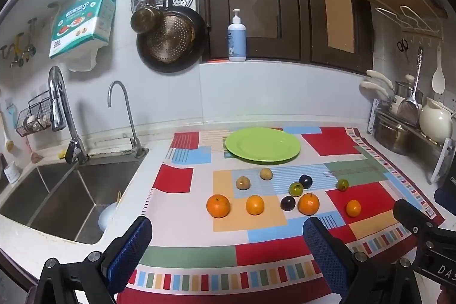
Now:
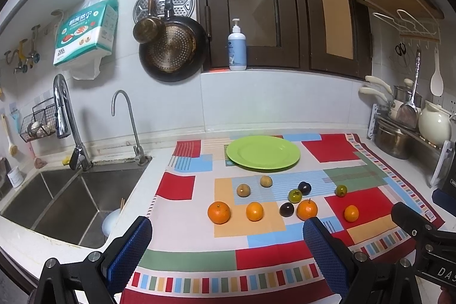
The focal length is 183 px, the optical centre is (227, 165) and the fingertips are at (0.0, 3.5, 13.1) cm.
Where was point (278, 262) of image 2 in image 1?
[280, 257]
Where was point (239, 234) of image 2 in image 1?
[239, 228]
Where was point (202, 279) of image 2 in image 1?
[201, 276]
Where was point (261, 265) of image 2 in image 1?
[262, 261]
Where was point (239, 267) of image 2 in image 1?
[239, 263]
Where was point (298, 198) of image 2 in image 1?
[300, 191]
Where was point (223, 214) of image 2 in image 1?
[222, 207]
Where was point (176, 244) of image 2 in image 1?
[174, 239]
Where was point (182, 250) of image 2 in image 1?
[181, 245]
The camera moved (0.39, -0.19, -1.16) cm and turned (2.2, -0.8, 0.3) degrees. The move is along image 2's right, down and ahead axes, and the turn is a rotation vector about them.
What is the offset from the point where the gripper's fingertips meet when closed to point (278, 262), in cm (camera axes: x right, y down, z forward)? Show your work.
Match in image 1: (280, 257)
Lens distortion: too large to triangulate
Depth by eye ≈ 24.1 cm
Right of the camera ≈ 7.7 cm
Down from the camera ≈ 14.5 cm
From the fingertips = (right, down, depth) - fingertips = (7.7, 14.5, 24.1) - (0.0, 3.5, 13.1) = (7.7, 11.0, 11.0) cm
Would closing now pinch that exact spot? no
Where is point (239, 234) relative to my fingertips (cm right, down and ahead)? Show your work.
Match in image 1: (239, 228)
Lens distortion: small
With the camera's turn undone = (239, 228) rotated by (-2.2, 0.8, -0.3) degrees = (242, 236)
Parallax in x = 242 - 239 = 3 px, too small to triangulate
Depth by eye ≈ 29.6 cm
Right of the camera ≈ 2.1 cm
Down from the camera ≈ 11.7 cm
From the fingertips = (right, down, depth) - fingertips = (2.1, 11.7, 29.6) - (0.0, 3.5, 13.1) = (2.1, 8.2, 16.5) cm
Would closing now pinch that exact spot? no
